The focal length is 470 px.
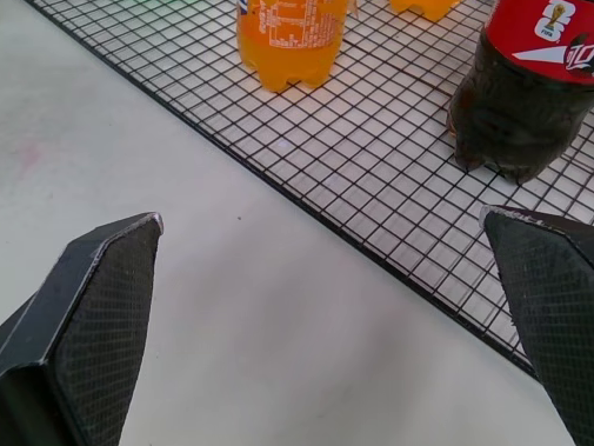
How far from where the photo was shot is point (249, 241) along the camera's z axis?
0.226 metres

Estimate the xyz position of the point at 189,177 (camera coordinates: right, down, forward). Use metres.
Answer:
(-0.058, -0.025, 0.247)

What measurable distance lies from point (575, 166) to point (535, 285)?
0.217 m

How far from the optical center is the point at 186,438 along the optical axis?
0.558 ft

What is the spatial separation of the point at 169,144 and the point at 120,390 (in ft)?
0.661

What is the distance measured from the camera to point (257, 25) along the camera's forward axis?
24.3 centimetres

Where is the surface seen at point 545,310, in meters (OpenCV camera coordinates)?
(0.043, 0.015, 0.083)

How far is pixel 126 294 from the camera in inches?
3.17

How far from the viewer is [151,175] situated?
245 mm

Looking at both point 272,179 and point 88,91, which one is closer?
point 272,179

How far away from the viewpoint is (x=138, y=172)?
24.5 centimetres

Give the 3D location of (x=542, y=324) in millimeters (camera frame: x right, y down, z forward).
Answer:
(43, 18, 84)

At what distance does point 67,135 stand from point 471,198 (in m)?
0.225

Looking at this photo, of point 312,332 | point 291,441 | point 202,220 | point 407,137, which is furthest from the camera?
point 407,137

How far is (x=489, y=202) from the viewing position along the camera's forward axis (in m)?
0.245

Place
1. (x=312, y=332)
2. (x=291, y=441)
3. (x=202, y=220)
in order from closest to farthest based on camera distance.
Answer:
(x=291, y=441), (x=312, y=332), (x=202, y=220)

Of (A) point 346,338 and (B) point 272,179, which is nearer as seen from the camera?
(A) point 346,338

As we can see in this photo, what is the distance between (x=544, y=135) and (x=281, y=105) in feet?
0.466

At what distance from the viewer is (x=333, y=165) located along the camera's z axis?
257 millimetres

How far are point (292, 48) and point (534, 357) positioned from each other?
0.208 meters

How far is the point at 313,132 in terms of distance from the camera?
270mm

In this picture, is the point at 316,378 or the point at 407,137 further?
the point at 407,137

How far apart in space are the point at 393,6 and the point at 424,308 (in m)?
0.234
